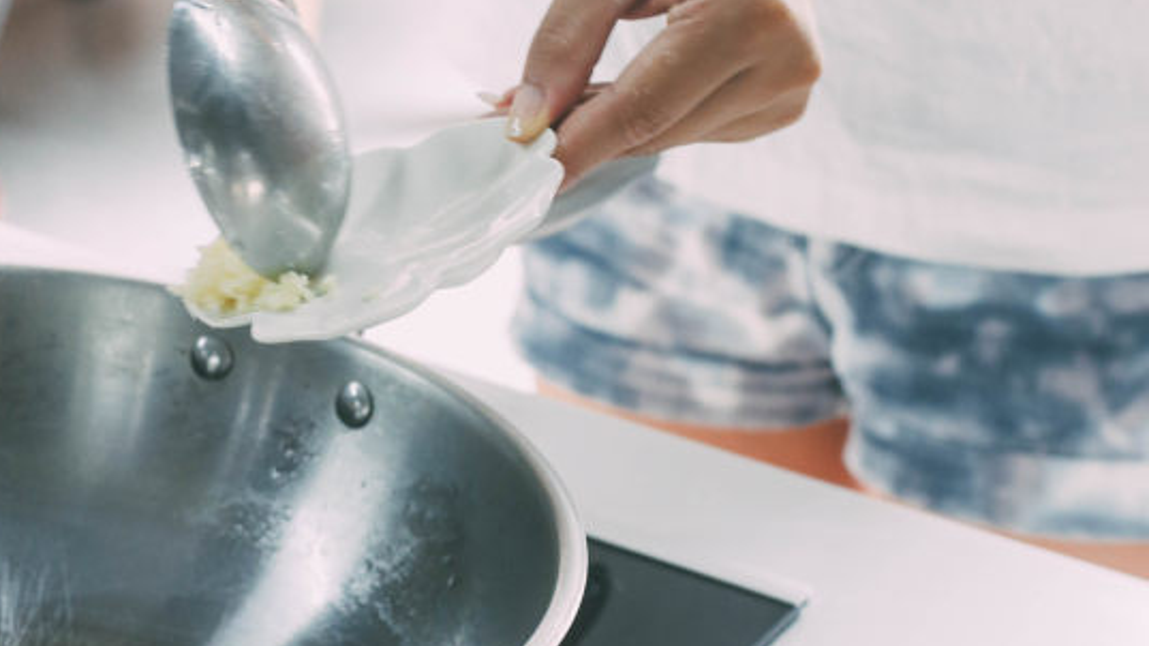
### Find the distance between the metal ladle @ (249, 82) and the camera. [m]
Roughly 1.36 metres.

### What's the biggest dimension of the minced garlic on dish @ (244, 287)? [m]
Roughly 0.05 metres.

